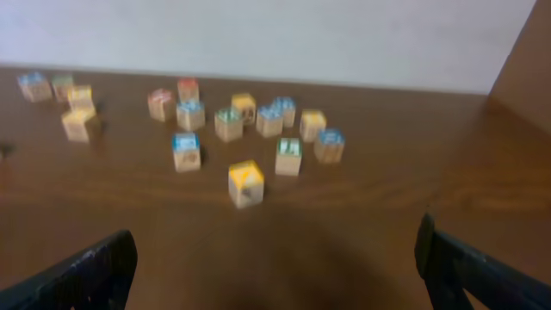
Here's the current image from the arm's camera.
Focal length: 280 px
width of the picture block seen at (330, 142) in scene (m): 0.039
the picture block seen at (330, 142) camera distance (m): 0.365
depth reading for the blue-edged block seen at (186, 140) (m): 0.338
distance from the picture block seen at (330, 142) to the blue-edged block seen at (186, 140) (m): 0.181
